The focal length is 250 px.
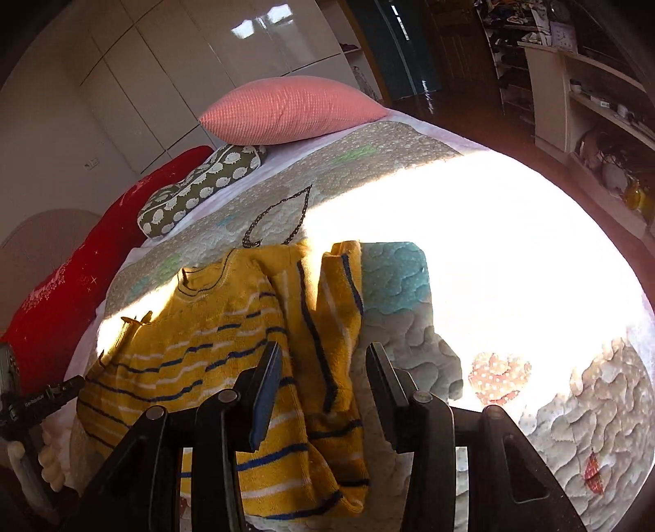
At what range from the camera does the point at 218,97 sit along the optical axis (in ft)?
4.78

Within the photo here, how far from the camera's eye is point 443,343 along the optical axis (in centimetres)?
15.4

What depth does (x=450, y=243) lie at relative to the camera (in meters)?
0.20

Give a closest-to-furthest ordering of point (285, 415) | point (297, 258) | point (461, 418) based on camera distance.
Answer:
point (461, 418)
point (285, 415)
point (297, 258)

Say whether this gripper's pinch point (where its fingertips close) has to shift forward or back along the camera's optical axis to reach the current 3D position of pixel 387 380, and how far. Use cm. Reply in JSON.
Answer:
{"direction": "back", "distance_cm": 4.5}

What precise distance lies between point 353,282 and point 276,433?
0.390 feet

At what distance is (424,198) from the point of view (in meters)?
0.24

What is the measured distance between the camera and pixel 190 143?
66.88 inches

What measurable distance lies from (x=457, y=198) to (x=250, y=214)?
306 millimetres

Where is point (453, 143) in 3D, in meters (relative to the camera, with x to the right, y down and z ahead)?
(0.195, -0.206, 0.297)

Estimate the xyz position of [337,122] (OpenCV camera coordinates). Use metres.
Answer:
(0.034, -0.363, 0.488)

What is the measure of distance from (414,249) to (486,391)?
0.440ft

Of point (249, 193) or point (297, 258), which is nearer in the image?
point (297, 258)

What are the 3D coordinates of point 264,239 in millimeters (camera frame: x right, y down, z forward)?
(-81, -59, 341)

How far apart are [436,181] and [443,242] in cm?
9.8

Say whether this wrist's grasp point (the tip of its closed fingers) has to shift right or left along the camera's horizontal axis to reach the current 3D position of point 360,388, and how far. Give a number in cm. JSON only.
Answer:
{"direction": "right", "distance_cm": 2.5}

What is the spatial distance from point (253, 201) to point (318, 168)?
0.444 feet

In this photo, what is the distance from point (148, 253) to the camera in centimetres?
54.1

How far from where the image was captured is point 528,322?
0.13 meters

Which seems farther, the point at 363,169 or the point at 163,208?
the point at 163,208

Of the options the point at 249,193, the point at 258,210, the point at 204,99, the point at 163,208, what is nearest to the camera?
the point at 258,210

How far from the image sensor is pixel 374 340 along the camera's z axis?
178 millimetres

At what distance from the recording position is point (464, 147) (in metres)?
0.28

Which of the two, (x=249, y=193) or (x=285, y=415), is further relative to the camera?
(x=249, y=193)

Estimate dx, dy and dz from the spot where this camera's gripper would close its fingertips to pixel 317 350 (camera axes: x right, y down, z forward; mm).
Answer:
(-4, 10, 38)

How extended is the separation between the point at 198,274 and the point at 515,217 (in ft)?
1.34

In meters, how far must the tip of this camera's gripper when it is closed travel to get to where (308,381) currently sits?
0.04
